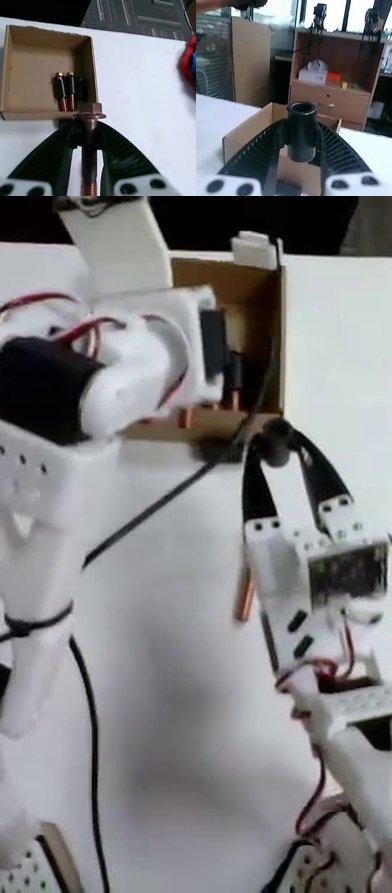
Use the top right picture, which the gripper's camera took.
[request] Taking 28 cm as the threshold, is the upright black cylindrical sleeve near (301, 114) beyond it from the camera? True or false?
[reply] false
[request] Taking 10 cm as the threshold, is the point at (258, 187) beyond it from the camera? True or false?
[reply] false
[request] Taking 16 cm as the threshold, is the point at (326, 145) beyond it from the camera? True or false?
[reply] false
